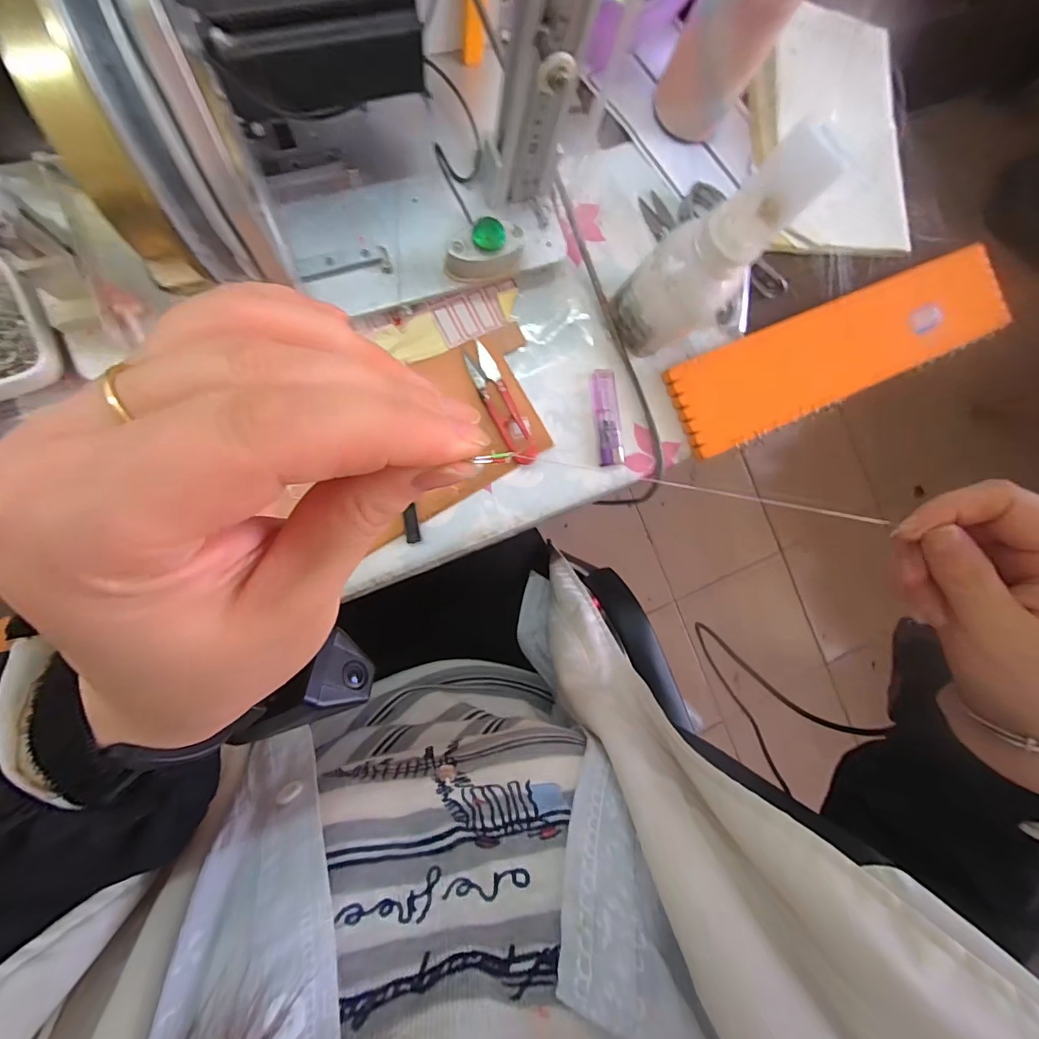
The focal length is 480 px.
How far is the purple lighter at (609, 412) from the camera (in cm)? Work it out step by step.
Edge pixels: (601, 369), (612, 466)
Actual span ≈ 7.9 cm
Span in pixels = sqrt((612 - 601)^2 + (466 - 369)^2) = 98 px
Depth = focal length * actual span / span in pixels = 480 * 7.9 / 98 = 38.7 cm
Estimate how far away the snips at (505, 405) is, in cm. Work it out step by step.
Edge pixels: (477, 342), (496, 464)
Actual span ≈ 9.6 cm
Span in pixels = sqrt((496 - 477)^2 + (464 - 342)^2) = 123 px
Depth = focal length * actual span / span in pixels = 480 * 9.6 / 123 = 37.5 cm
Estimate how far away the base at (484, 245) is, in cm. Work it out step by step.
Edge pixels: (446, 249), (524, 249)
Actual span ≈ 5.6 cm
Span in pixels = 524 - 446 = 78 px
Depth = focal length * actual span / span in pixels = 480 * 5.6 / 78 = 34.5 cm
